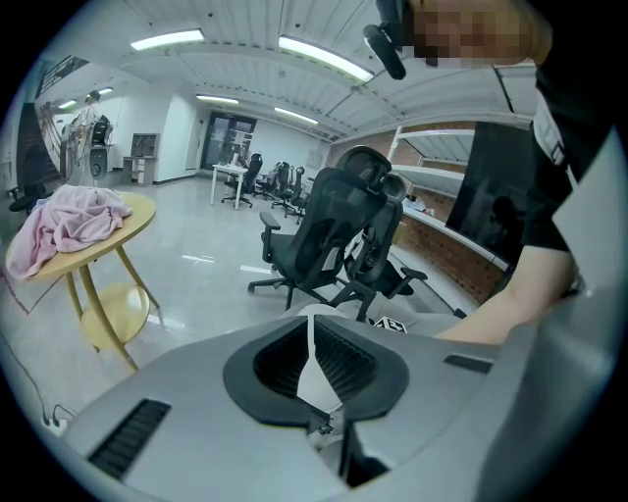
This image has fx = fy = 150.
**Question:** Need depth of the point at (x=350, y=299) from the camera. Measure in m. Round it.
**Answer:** 1.28 meters.

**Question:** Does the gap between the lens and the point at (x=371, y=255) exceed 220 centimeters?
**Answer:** No.

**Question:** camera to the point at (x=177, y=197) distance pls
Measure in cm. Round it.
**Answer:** 228 centimeters.

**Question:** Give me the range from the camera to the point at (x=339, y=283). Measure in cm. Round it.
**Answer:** 158 centimeters.

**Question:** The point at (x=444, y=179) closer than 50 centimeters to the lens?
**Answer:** No.

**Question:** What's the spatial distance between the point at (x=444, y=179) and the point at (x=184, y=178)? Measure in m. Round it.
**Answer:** 6.11 meters.

